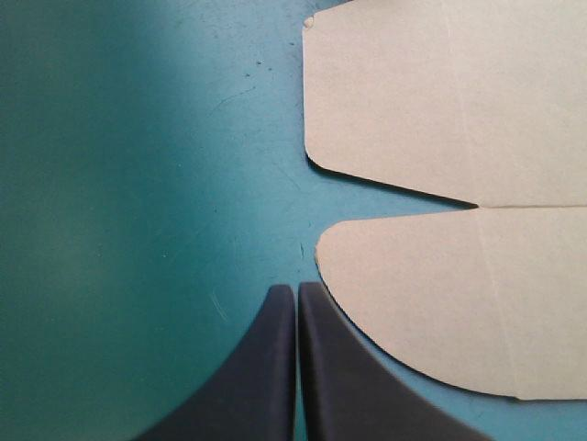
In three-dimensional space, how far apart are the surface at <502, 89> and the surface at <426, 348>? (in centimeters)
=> roughly 17.8 cm
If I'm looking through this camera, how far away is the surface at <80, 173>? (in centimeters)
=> It's about 29.2 cm away.
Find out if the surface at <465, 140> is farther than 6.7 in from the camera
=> yes
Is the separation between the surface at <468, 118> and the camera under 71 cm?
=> yes
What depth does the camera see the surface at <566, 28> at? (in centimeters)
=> Roughly 32.1 cm from the viewpoint.
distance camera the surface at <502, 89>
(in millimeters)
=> Looks like 298 mm.
